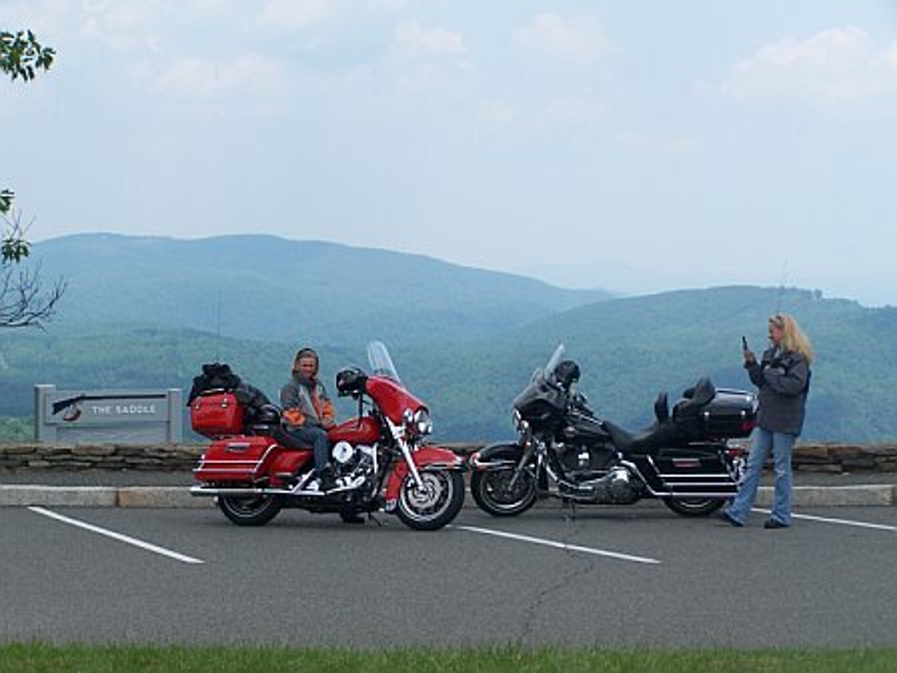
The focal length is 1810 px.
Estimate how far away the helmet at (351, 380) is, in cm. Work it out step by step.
Edges: (335, 377), (368, 377)
Actual span ≈ 27.3 cm
Span in pixels = 368 - 335 = 33 px
Depth = focal length * actual span / span in pixels = 1810 * 27.3 / 33 = 1497.4 cm
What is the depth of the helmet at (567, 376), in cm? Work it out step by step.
Edges: (575, 361), (556, 382)
Actual span ≈ 24.4 cm
Span in pixels = sqrt((575 - 556)^2 + (382 - 361)^2) = 28 px
Depth = focal length * actual span / span in pixels = 1810 * 24.4 / 28 = 1577.3 cm
